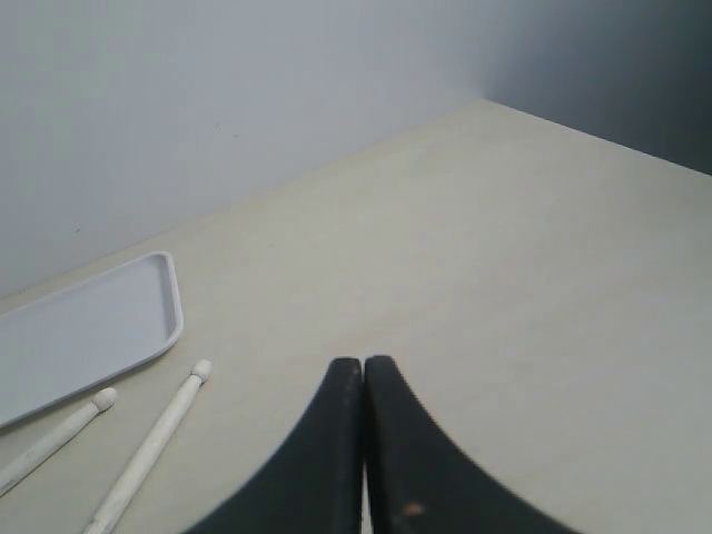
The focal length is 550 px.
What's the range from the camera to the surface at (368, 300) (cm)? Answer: ~45.2 centimeters.
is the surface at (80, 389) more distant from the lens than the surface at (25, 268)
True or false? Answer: False.
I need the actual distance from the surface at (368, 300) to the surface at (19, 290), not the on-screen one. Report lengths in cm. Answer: ~46.1 centimeters.
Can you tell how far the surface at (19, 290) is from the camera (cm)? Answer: ~66.0 centimeters.
